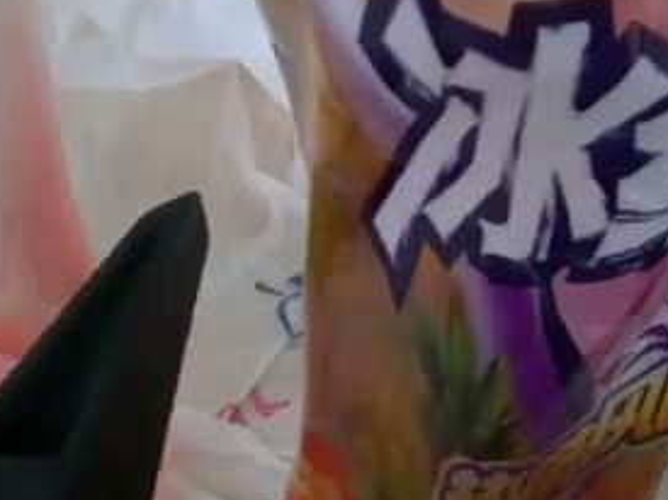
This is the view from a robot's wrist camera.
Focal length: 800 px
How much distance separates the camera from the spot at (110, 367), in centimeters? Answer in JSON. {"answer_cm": 8.8}
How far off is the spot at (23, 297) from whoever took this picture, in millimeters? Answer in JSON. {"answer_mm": 108}
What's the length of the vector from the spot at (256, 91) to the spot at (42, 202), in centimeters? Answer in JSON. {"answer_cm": 13.9}
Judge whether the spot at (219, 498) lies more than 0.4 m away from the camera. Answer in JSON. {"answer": false}
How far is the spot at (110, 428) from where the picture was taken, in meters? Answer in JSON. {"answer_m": 0.085}
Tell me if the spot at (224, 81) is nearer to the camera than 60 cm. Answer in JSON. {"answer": true}
